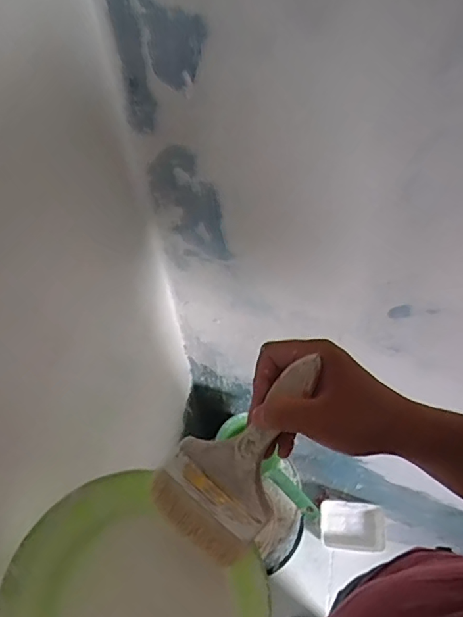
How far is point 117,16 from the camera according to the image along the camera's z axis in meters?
0.446

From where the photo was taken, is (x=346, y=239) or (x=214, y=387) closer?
(x=346, y=239)

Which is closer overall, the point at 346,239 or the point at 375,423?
the point at 375,423

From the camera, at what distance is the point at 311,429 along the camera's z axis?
353 mm

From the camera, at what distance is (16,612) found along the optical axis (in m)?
0.395

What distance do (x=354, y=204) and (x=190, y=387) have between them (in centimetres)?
71.1

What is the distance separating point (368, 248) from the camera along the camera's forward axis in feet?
1.830

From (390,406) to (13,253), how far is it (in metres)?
0.514

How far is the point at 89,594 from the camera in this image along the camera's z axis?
41.9cm

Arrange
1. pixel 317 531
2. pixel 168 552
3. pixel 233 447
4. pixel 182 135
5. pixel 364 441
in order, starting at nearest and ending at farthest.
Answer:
pixel 364 441 < pixel 233 447 < pixel 168 552 < pixel 182 135 < pixel 317 531

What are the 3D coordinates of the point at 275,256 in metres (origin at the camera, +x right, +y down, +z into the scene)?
(0.056, -0.066, 0.630)

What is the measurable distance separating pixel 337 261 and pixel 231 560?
34.9cm

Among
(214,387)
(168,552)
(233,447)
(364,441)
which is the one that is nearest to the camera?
(364,441)

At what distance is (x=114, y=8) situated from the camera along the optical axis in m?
0.441

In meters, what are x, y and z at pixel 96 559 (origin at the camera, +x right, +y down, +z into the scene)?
(-0.118, 0.219, 0.431)

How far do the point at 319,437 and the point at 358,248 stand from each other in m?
0.280

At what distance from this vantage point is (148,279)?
2.732 feet

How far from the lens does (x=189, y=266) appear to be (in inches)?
29.13

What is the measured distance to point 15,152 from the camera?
0.581 metres

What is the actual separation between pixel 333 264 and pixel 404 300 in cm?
9.5

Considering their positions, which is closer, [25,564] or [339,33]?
[339,33]

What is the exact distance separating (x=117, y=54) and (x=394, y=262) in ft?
1.189

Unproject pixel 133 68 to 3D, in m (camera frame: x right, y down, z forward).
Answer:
(-0.096, -0.236, 0.486)
